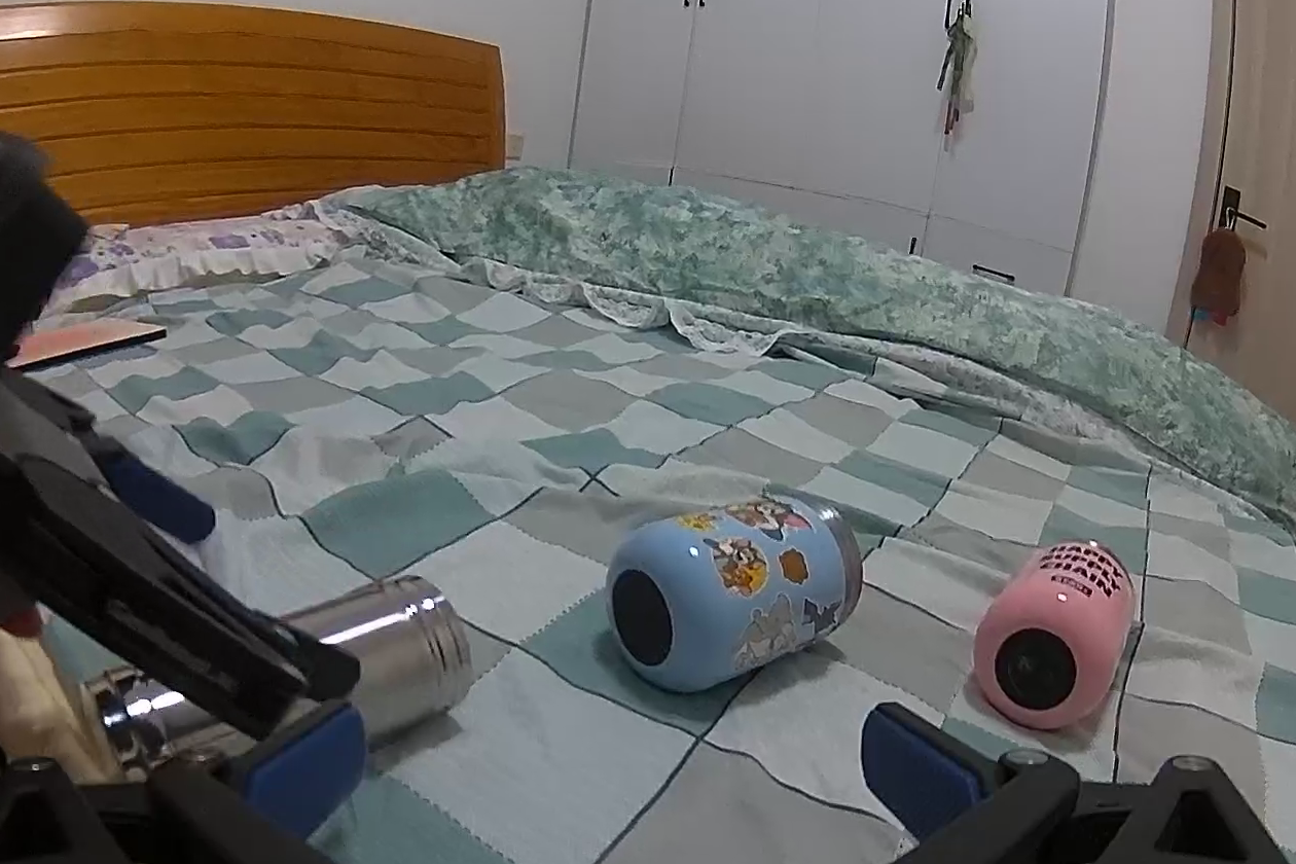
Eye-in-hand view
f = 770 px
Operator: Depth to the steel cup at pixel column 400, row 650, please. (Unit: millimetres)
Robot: 295
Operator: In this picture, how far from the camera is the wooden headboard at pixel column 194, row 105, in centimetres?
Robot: 132.9
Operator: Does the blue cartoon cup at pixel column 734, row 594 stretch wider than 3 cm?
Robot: Yes
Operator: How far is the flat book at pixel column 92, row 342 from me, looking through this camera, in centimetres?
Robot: 78.0
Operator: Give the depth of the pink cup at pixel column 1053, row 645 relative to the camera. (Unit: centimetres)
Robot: 34.1
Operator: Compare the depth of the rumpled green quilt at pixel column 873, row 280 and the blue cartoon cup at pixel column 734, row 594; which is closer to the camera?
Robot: blue cartoon cup
